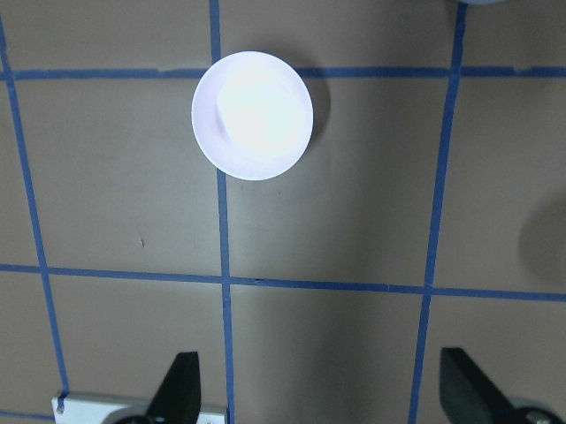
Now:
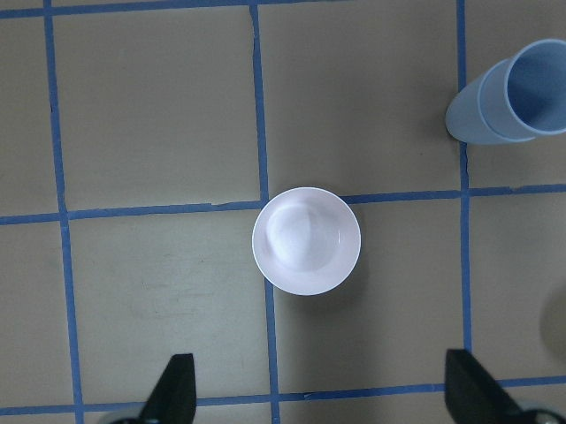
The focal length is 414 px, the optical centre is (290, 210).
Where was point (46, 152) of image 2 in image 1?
out of view
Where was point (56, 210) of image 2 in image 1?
[1, 69]
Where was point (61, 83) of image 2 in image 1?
out of view
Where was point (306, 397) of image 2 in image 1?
[257, 283]
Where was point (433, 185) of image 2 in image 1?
[415, 60]
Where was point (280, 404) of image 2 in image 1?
[231, 286]
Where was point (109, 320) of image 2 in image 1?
[63, 188]
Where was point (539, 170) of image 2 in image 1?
[555, 47]
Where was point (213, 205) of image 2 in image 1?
[160, 71]
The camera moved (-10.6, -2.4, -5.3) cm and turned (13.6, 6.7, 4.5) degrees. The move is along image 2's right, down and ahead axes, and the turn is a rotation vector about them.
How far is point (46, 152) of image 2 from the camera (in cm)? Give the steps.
Match in image 1: out of view, so can't triangulate
Estimated depth ≈ 48.9 cm
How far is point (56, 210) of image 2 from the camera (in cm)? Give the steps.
Match in image 1: (1, 69)
Lens distortion: small
With the camera's turn undone = (1, 69) rotated by (-13.6, -6.7, -4.5) degrees = (-69, 190)
Parallax in x = -69 - 56 = -125 px
Pixels from centre = -69 - 290 = -359 px
Depth = (focal length * move right - pixels from centre * move ahead) / parallax = (414 * (-10.6) - (-359) * (-5.3)) / (-125) = (-4388.4 - 1902.7) / (-125) = -6291.1 / (-125) = 50.3 cm
